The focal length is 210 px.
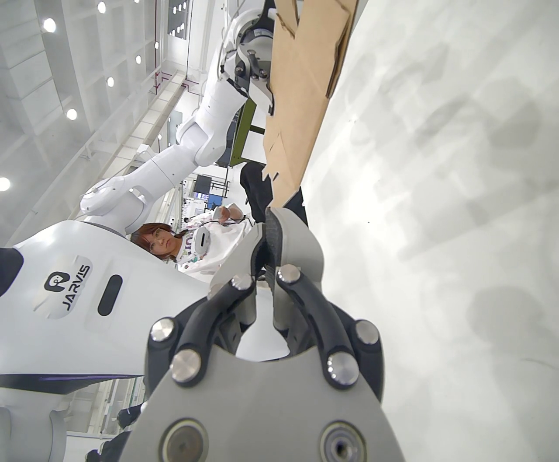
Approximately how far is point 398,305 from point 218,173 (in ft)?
18.952

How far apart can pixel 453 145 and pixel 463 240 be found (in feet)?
0.362

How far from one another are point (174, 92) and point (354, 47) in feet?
23.885

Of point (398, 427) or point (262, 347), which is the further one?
point (262, 347)

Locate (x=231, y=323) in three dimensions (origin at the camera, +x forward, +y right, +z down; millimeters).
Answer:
(79, -16, 39)

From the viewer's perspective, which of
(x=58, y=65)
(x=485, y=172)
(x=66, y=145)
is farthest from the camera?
(x=66, y=145)

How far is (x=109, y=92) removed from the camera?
4.756 meters

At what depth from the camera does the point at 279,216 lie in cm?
11.0

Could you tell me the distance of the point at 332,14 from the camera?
10.0cm

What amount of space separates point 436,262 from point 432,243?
0.88 inches

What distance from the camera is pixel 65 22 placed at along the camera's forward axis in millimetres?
3176

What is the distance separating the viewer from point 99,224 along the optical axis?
0.439 m

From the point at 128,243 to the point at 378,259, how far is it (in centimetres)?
47.9

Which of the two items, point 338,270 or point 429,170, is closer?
point 429,170

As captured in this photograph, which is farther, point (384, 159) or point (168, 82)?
point (168, 82)

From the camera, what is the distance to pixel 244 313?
8.3cm

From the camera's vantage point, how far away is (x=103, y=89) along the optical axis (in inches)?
180.58

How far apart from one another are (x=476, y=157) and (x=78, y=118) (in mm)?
6317

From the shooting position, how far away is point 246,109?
3.167ft

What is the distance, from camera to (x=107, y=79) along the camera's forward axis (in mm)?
4582

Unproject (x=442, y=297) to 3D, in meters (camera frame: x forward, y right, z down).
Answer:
(0.215, 0.189, 0.084)

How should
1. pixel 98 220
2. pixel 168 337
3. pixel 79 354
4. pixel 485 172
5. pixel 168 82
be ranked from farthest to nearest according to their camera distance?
1. pixel 168 82
2. pixel 98 220
3. pixel 79 354
4. pixel 485 172
5. pixel 168 337

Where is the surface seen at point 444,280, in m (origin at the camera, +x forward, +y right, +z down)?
(0.216, 0.191, 0.065)
